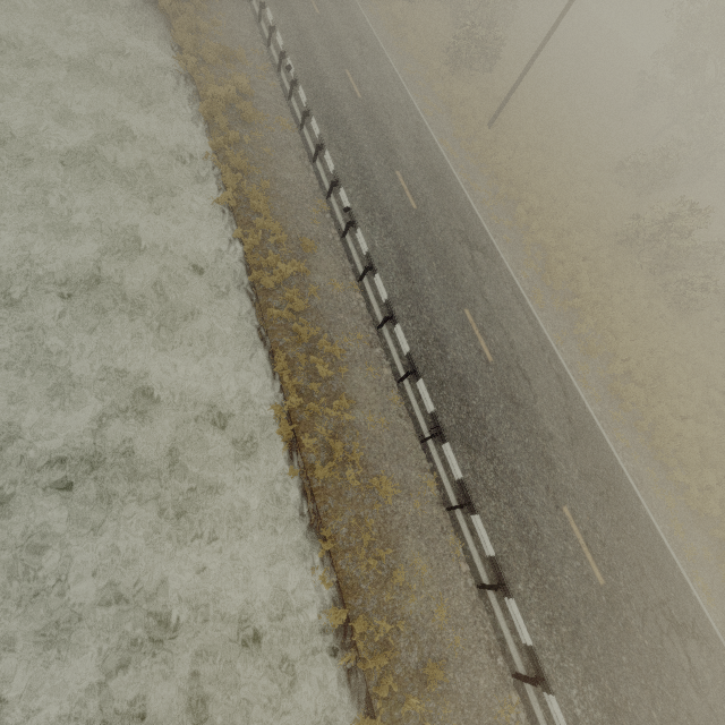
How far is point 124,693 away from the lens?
713 centimetres

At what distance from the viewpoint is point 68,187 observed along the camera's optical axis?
38.0ft

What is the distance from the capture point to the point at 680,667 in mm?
10289

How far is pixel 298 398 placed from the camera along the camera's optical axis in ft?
34.0

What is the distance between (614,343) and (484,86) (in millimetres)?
19220

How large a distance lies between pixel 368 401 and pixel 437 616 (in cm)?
579

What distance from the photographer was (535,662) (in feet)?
28.0

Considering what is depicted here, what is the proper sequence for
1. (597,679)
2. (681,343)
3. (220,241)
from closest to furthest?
(597,679) → (220,241) → (681,343)

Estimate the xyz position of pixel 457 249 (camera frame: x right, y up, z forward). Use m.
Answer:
(3.98, 4.75, 15.27)

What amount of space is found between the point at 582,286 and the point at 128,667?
20.5m

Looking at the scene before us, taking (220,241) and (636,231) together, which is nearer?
(220,241)

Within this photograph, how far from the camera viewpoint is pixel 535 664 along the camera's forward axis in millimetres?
8547

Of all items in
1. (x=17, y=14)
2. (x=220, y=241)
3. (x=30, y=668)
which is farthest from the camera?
(x=17, y=14)

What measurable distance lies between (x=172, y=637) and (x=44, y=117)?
16.5 m

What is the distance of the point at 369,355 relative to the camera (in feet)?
38.8

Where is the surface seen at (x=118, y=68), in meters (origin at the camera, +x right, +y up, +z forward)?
(-9.74, 11.73, 14.47)

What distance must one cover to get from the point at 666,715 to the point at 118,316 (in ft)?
60.2

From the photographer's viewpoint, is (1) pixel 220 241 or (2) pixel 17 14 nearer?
(1) pixel 220 241

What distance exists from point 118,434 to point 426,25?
99.9 ft

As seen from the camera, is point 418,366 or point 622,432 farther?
point 622,432

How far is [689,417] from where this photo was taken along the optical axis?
1605 cm
